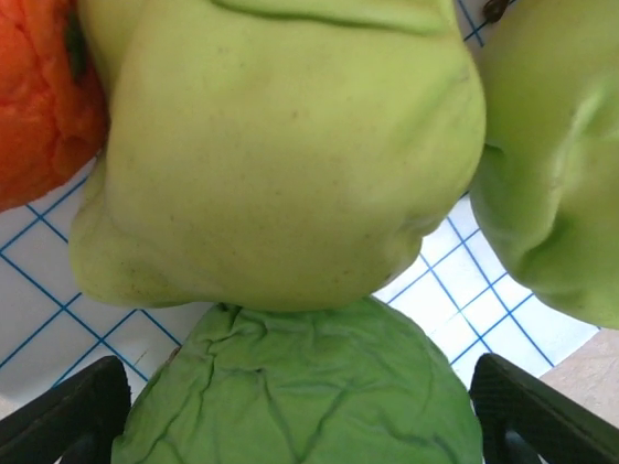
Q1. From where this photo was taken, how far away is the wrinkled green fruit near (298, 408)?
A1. I'd estimate 6.4 centimeters.

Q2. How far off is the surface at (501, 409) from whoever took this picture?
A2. The surface at (501, 409) sits about 8.1 centimeters away.

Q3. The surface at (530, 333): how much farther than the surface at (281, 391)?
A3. Just about 7.6 centimeters.

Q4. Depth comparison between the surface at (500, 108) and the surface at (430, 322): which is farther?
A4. The surface at (430, 322) is farther.

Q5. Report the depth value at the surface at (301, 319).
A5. About 7.5 centimeters from the camera.

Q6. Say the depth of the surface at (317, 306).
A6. Somewhere near 6.6 centimeters.

